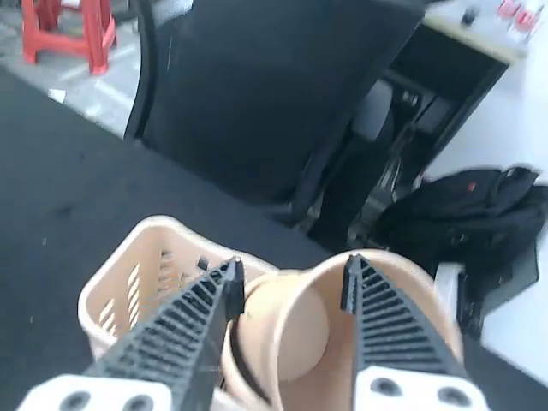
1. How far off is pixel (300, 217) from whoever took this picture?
67.5 cm.
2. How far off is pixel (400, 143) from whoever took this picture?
121.1 cm.
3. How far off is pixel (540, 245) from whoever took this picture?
79.9 cm.
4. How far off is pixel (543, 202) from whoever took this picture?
80.8 cm.
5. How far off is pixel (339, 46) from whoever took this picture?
48.6 cm.
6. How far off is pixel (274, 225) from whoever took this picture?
43.5 cm.
